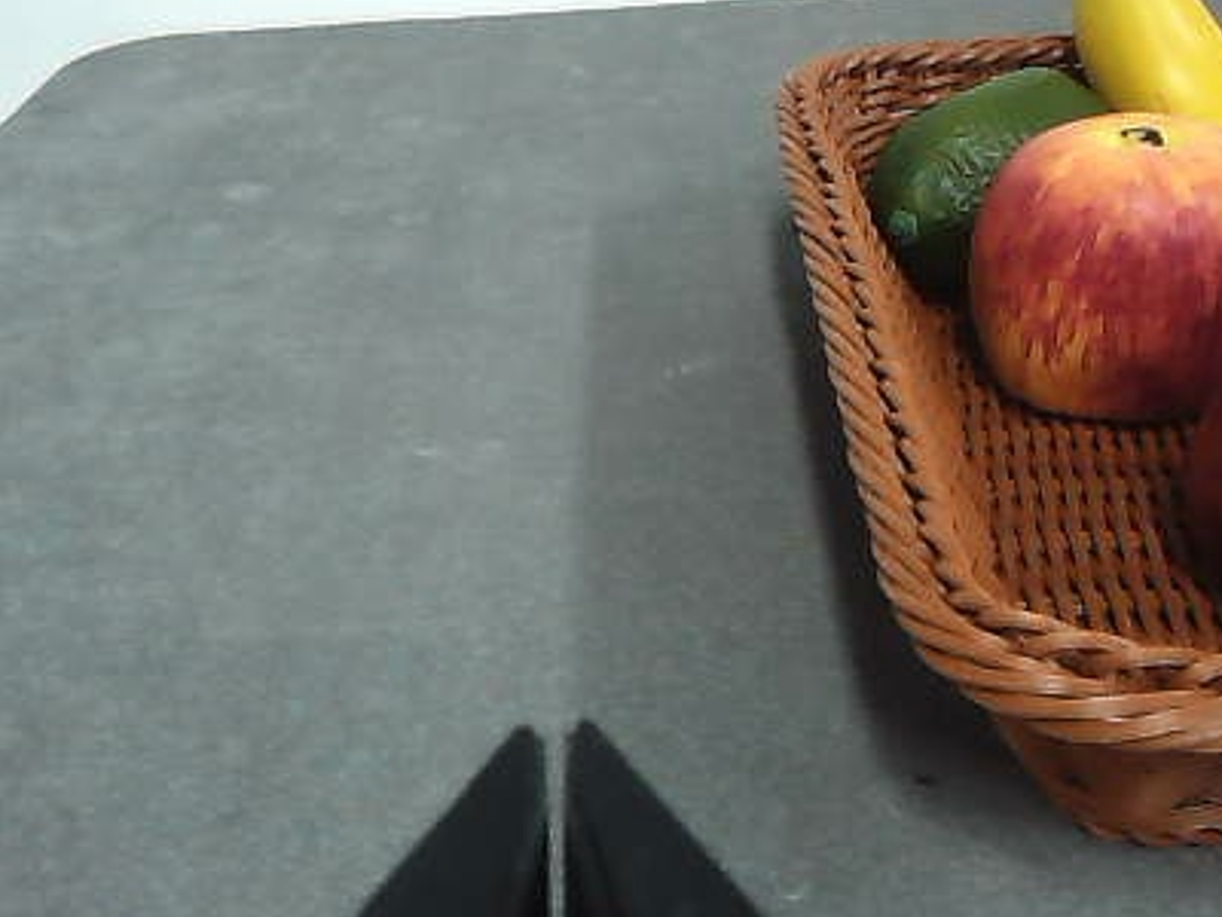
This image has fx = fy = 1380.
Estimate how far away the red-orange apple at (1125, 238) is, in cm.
32.5
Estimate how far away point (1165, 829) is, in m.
0.24
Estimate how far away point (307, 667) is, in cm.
30.4
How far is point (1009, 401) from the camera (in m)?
0.35
